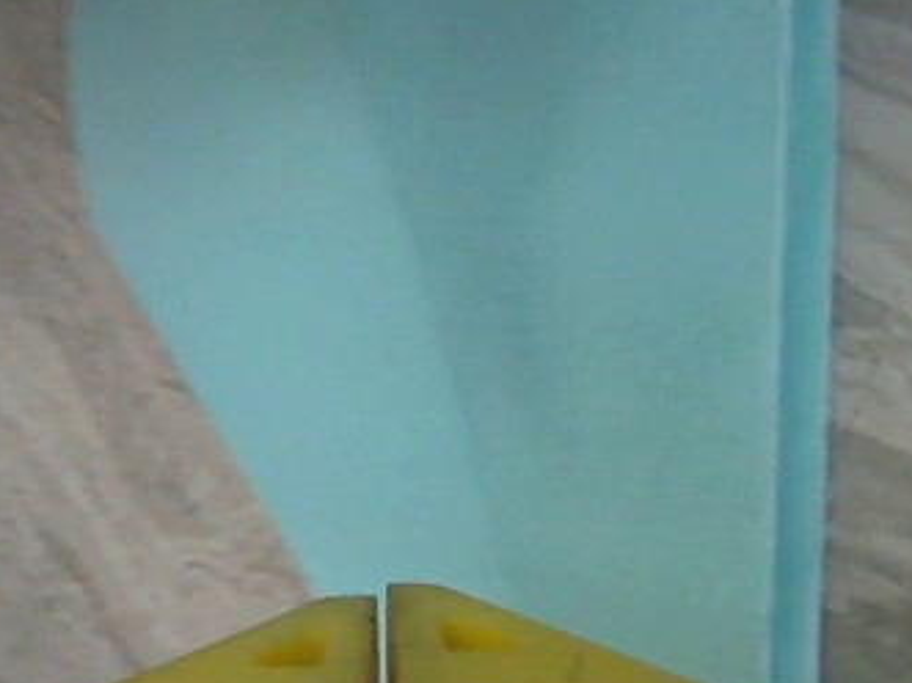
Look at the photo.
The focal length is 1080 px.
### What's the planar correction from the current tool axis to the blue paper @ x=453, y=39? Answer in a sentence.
Translate 7 mm right and 44 mm up.

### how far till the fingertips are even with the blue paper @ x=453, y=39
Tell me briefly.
Approximately 36 mm.

